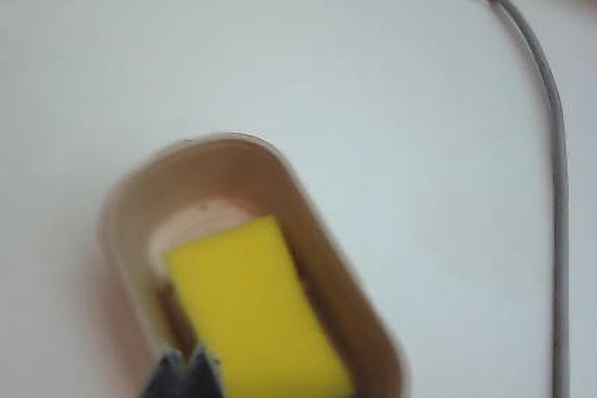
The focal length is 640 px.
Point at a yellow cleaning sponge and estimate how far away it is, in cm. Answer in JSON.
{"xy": [234, 278], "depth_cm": 34.1}
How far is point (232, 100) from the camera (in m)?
0.444
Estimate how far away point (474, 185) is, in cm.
39.9
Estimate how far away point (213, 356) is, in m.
0.320
